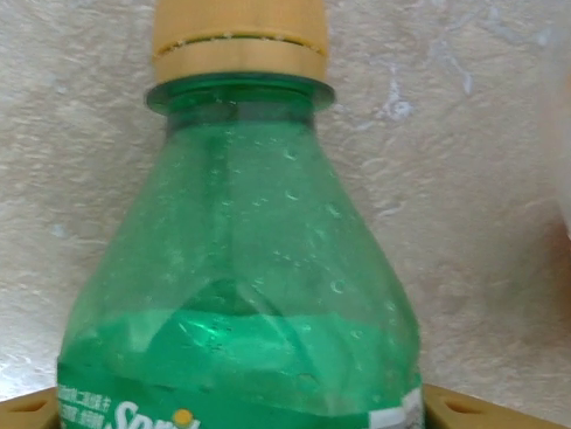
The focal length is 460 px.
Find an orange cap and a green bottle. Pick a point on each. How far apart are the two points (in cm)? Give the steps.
Orange cap: pixel (228, 16), depth ≈ 6.9 cm
Green bottle: pixel (241, 382), depth ≈ 5.6 cm
Offset across the image ≈ 5.1 cm
Depth offset = 6.9 - 5.6 = 1.3 cm
Distance = sqrt(offset across the image^2 + depth offset^2) = sqrt(5.1^2 + 1.3^2) = 5.3 cm
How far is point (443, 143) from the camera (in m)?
0.105
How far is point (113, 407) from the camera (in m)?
0.060
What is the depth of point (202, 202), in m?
0.066
